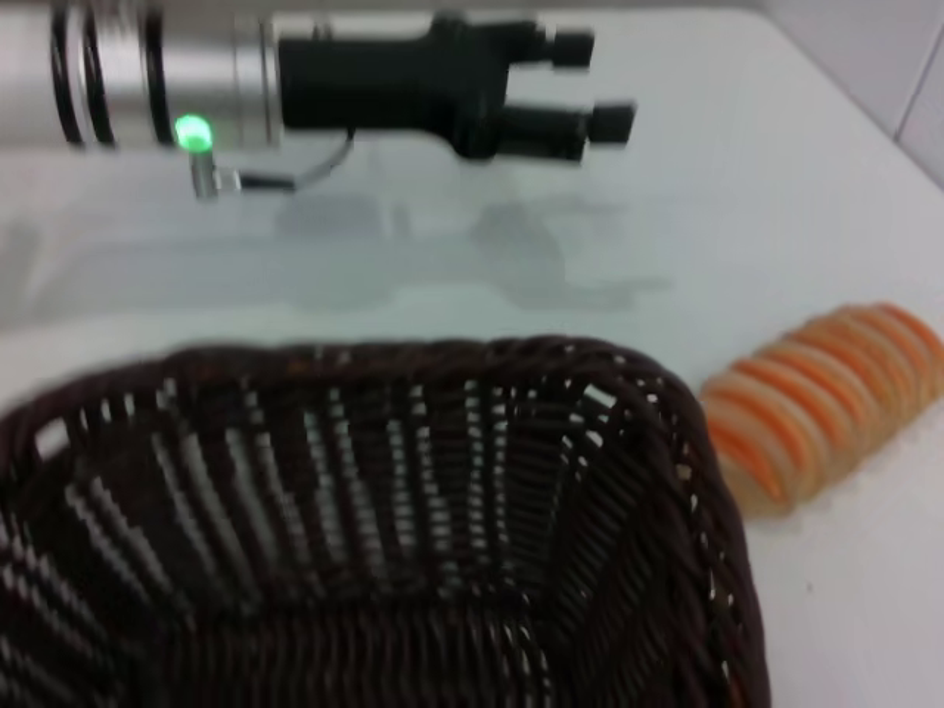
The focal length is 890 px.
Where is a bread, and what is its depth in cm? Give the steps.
Position in the image: (819, 397)
Edge pixels: (790, 330), (862, 461)
Size in the image = √((862 - 790)² + (461 - 330)²) = 149 px
Physical size ≈ 6.4 cm
Depth = focal length · physical size / size in the image = 890 · 6.4 / 149 = 38.2 cm
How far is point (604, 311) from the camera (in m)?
0.49
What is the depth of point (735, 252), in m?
0.53
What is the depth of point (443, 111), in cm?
40.2
